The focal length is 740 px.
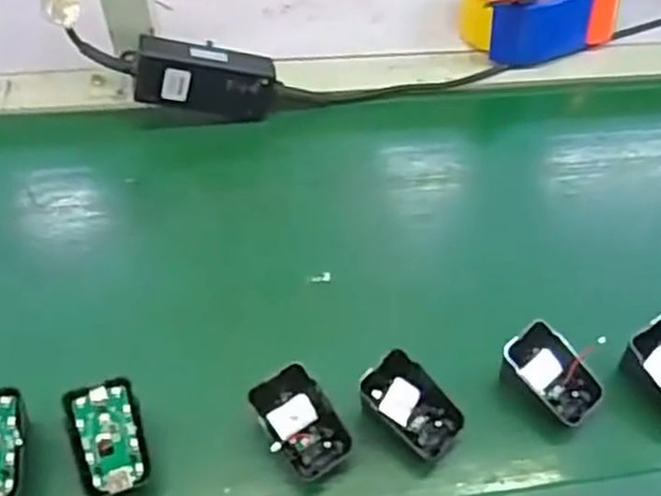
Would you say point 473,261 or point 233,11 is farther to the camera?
point 233,11

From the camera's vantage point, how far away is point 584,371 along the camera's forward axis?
1.618 ft

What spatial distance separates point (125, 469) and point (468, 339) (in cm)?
24.7

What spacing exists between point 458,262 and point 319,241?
4.43 inches

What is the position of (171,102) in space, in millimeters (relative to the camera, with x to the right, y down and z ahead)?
(-137, -125, 661)

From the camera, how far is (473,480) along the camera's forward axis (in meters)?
0.476

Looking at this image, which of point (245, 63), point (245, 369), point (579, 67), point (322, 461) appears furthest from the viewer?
point (579, 67)

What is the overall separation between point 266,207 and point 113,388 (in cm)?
20.6

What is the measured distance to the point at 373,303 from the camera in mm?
560

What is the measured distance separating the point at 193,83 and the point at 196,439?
12.23 inches

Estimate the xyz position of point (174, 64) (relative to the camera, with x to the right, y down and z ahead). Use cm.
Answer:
(-12.9, -15.3, 64.0)

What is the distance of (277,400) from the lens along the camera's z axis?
476 millimetres

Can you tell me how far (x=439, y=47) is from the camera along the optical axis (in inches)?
30.08

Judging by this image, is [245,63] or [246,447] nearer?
[246,447]

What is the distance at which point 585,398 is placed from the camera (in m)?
0.490

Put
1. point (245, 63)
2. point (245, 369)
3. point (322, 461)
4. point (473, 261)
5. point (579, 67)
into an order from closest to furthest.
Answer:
point (322, 461) < point (245, 369) < point (473, 261) < point (245, 63) < point (579, 67)

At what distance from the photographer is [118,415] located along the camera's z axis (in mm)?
472

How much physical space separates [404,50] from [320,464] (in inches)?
17.96

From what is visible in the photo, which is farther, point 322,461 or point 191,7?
point 191,7

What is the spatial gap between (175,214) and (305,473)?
0.244 m

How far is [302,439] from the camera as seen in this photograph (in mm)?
478

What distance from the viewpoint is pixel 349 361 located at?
1.731ft

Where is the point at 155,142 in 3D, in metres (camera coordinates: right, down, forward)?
(-0.153, -0.092, 0.674)
